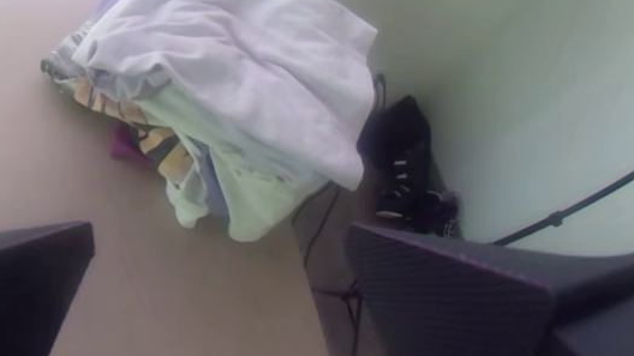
Depth-wise, of the point at (338, 176) and the point at (490, 176), the nearer is the point at (338, 176).
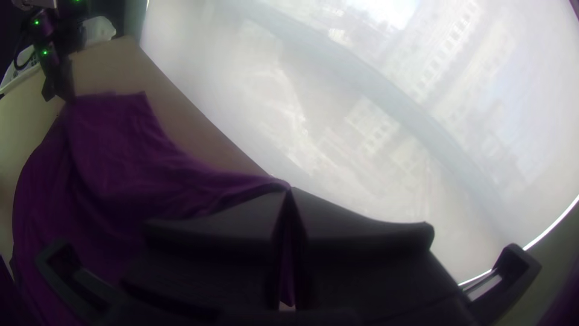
Depth-wise, of the point at (240, 111) and the point at (327, 128), the nearer is the point at (327, 128).
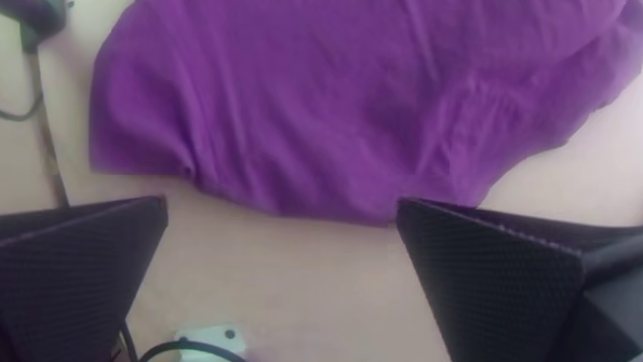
Depth-wise, of the point at (116, 102) and the point at (526, 92), the nearer is the point at (116, 102).
